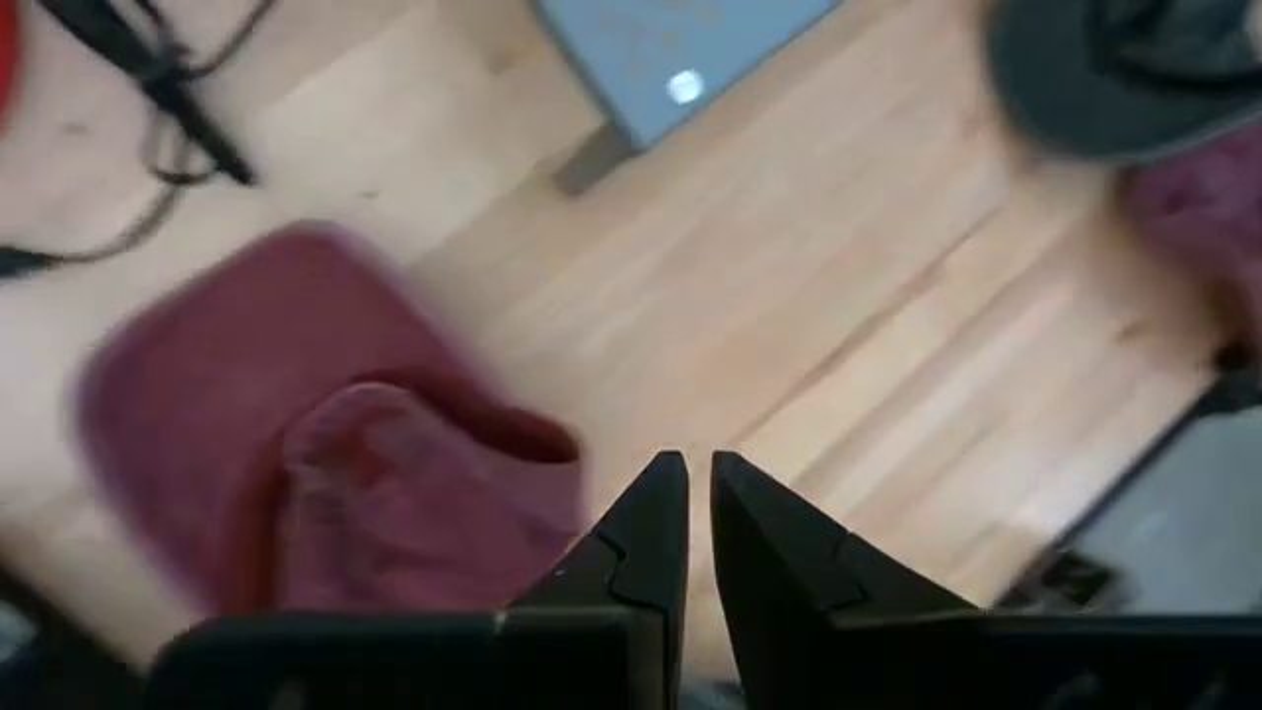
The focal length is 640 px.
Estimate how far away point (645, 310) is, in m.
0.357
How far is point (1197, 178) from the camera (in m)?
0.420
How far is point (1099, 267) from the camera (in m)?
0.448
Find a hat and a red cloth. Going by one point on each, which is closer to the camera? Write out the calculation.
Hat: at (1128, 75), depth ~ 40.7 cm
Red cloth: at (330, 476), depth ~ 28.9 cm
Compare the depths: 28.9 < 40.7
Closer: red cloth
